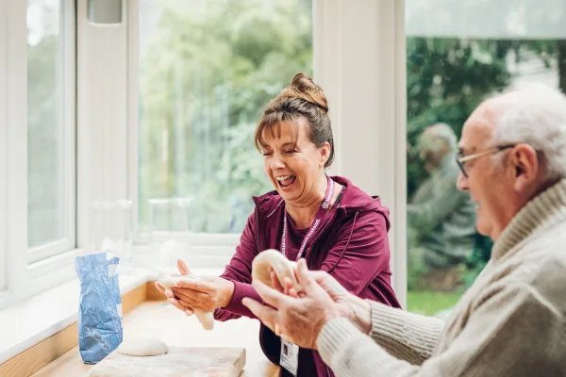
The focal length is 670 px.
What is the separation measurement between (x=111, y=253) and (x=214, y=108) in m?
0.77

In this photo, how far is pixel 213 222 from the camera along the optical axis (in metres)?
2.88

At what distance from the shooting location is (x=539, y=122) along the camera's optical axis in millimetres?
983

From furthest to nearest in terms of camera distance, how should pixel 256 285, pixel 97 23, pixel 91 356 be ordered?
pixel 97 23 → pixel 91 356 → pixel 256 285

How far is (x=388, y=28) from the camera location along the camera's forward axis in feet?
8.57

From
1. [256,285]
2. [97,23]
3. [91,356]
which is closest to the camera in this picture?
[256,285]

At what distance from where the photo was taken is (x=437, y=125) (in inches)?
104

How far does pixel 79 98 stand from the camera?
273 centimetres

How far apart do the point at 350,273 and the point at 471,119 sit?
740mm

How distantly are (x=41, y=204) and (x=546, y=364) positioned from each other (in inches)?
78.7

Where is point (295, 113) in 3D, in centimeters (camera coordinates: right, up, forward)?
(4, 21, 187)

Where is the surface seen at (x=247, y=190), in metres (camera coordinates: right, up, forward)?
(-0.15, -0.01, 2.86)

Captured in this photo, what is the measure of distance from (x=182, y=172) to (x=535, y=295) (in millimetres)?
2124

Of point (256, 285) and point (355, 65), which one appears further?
point (355, 65)

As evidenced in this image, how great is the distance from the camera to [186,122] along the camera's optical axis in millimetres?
2871

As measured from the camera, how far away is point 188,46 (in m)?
2.86

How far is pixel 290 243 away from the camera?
1888mm

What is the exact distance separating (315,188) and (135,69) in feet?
4.33

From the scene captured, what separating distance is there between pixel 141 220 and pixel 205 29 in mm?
867

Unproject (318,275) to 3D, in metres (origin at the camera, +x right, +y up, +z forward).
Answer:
(0.07, -0.17, 1.32)

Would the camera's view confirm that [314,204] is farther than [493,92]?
No

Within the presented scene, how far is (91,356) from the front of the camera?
5.79ft

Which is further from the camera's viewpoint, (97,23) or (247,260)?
(97,23)
